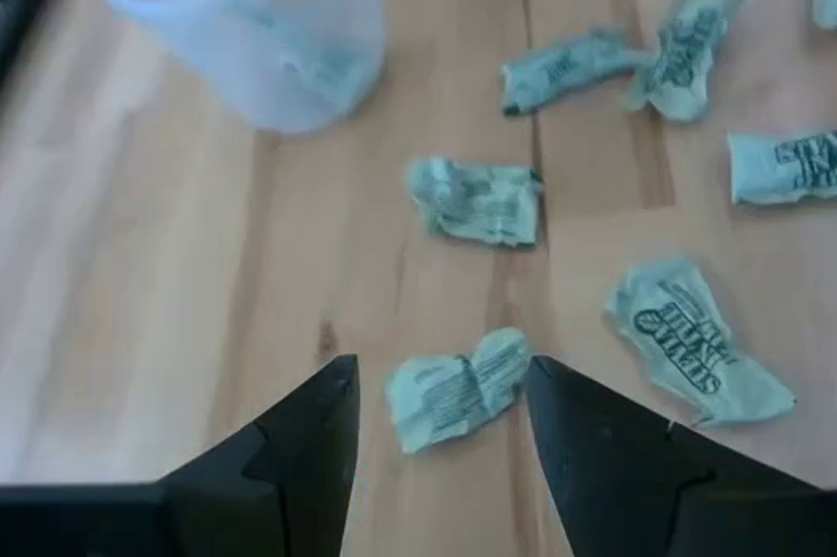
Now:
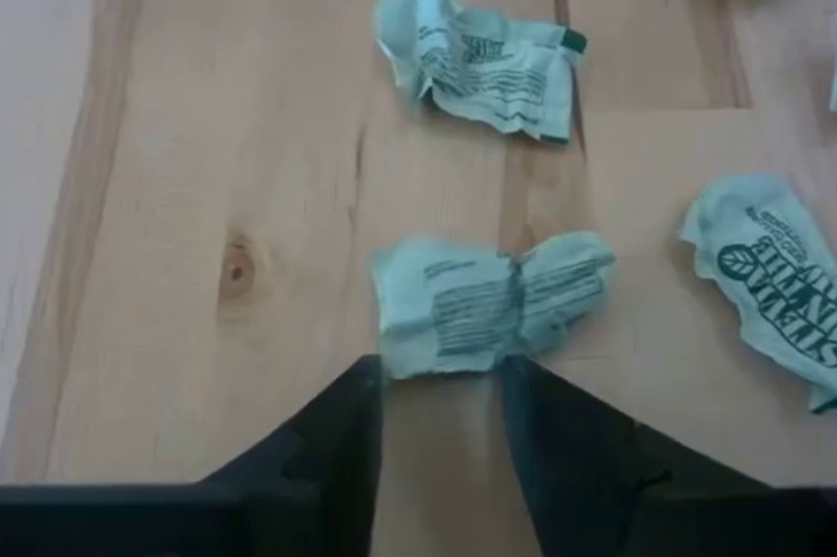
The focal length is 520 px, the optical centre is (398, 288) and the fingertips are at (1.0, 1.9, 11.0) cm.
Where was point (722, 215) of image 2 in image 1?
[638, 289]
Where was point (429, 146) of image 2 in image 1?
[446, 255]
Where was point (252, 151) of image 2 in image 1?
[336, 268]
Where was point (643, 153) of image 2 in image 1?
[589, 247]
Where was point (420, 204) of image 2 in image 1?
[437, 296]
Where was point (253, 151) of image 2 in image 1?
[337, 268]
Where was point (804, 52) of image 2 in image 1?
[717, 158]
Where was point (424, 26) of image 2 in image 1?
[437, 180]
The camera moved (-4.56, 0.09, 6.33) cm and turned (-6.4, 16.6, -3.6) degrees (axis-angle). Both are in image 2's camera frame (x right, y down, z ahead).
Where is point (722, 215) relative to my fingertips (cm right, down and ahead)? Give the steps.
In image 1: (638, 289)
Lens distortion: small
With the camera's turn undone = (638, 289) rotated by (6.4, -16.6, 3.6) degrees = (475, 242)
Shift in x = 475 - 722 = -247 px
Pixels from centre = 475 - 398 = 77 px
Depth = (focal length * move right - pixels from centre * move ahead) / shift = (520 * (-4.56) - 77 * 6.33) / (-247) = (-2371.2 - 487.41) / (-247) = -2858.61 / (-247) = 11.6 cm
Right of the camera = (x - centre x) * depth / focal length = (722 - 398) * 11.6 / 520 = 7.2 cm
Down from the camera = (y - centre y) * depth / focal length = (215 - 288) * 11.6 / 520 = -1.6 cm
Offset = (right, down, depth) - fingertips = (7.2, -1.6, 11.6) - (1.0, 1.9, 11.0) = (6.2, -3.5, 0.6) cm
Between the fingers? no
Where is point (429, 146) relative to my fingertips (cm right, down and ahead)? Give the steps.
In image 1: (446, 255)
Lens distortion: small
With the camera's turn undone = (446, 255) rotated by (6.4, -16.6, 3.6) degrees = (297, 193)
Shift in x = 297 - 429 = -132 px
Pixels from centre = 297 - 398 = -101 px
Depth = (focal length * move right - pixels from centre * move ahead) / shift = (520 * (-4.56) - (-101) * 6.33) / (-132) = (-2371.2 - (-639.33)) / (-132) = -1731.87 / (-132) = 13.1 cm
Right of the camera = (x - centre x) * depth / focal length = (429 - 398) * 13.1 / 520 = 0.8 cm
Down from the camera = (y - centre y) * depth / focal length = (146 - 288) * 13.1 / 520 = -3.6 cm
Offset = (right, down, depth) - fingertips = (0.8, -3.6, 13.1) - (1.0, 1.9, 11.0) = (-0.2, -5.5, 2.1) cm
Between the fingers? no
